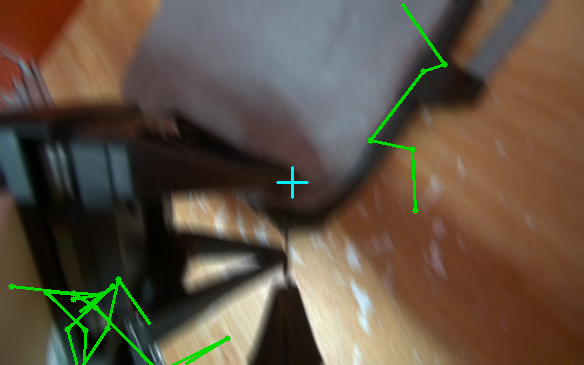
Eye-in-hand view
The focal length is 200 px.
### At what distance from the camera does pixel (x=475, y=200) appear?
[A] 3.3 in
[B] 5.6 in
[B]

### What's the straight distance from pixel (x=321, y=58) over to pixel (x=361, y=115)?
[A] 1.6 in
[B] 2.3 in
[B]

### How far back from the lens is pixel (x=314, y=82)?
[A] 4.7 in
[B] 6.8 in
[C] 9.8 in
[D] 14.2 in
[B]

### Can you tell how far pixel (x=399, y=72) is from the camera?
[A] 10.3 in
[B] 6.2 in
[B]

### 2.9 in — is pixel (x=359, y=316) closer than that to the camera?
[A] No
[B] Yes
[A]

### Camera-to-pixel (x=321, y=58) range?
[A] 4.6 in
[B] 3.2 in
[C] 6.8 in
[C]

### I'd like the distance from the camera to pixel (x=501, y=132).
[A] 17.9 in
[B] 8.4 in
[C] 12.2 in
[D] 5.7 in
[D]

